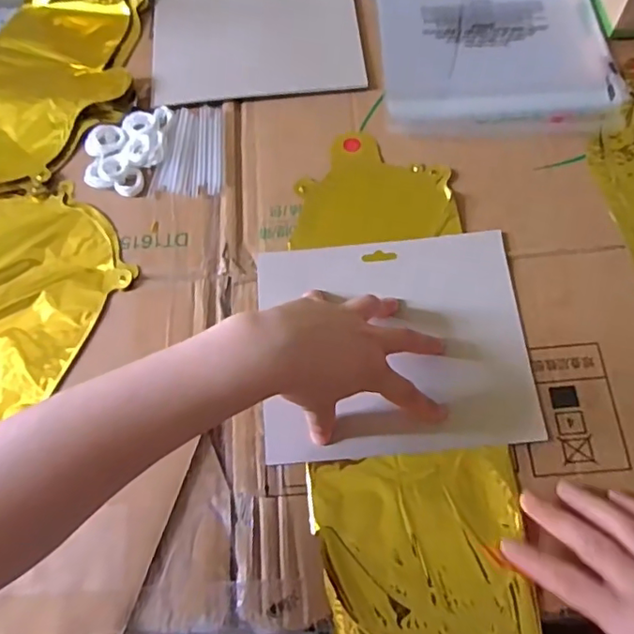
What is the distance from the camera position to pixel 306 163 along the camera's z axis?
487mm

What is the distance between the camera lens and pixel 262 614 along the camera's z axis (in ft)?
1.190

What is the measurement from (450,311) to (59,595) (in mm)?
331

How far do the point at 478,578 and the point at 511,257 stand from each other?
0.232 m

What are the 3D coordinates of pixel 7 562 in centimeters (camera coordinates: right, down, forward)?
(-14.2, 11.2, 26.0)

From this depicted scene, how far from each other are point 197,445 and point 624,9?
517mm

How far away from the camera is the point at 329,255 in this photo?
451 mm

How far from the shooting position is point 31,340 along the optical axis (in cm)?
43.0

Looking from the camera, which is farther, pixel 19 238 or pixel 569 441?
pixel 19 238

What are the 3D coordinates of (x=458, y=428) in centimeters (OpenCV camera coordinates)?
(9.9, 7.8, 39.9)

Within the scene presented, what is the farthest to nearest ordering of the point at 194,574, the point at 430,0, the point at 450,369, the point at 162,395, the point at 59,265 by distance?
the point at 430,0 > the point at 59,265 > the point at 450,369 > the point at 194,574 > the point at 162,395

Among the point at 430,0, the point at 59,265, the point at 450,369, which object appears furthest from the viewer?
the point at 430,0

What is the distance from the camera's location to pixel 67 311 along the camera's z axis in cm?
44.0

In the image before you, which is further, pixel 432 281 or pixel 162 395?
pixel 432 281

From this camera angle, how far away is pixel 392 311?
426mm

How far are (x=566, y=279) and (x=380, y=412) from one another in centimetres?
17.6

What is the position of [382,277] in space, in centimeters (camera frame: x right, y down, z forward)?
(5.0, -3.1, 43.9)

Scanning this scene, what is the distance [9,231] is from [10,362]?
0.117 metres

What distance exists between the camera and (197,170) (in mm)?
486

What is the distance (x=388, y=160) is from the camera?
0.487 metres

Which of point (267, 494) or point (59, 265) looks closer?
point (267, 494)

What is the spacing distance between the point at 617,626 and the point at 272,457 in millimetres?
225

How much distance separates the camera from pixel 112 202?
47.9 centimetres
